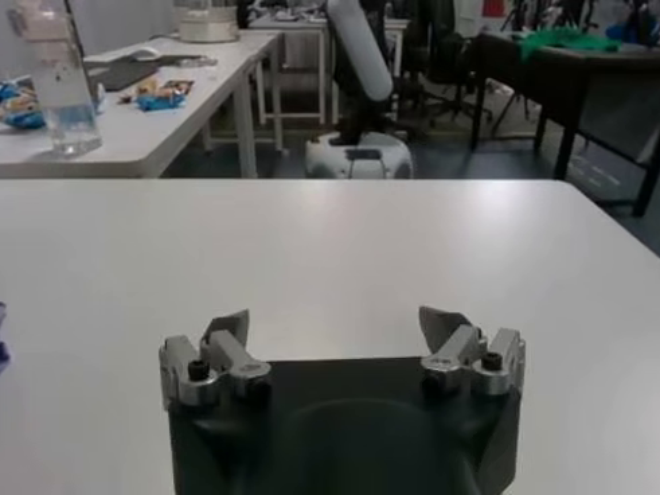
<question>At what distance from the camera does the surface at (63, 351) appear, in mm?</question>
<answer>The camera is 319 millimeters from the surface at (63, 351).</answer>
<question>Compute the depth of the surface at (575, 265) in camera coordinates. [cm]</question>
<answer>That's 40.6 centimeters.</answer>
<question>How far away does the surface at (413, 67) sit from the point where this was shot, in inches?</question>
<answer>Approximately 144.0 inches.</answer>
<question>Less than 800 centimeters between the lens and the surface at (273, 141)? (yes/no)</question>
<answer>yes</answer>
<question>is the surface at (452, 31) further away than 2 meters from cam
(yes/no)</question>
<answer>yes</answer>
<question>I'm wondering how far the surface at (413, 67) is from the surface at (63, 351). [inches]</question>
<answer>149.0 inches or so.</answer>
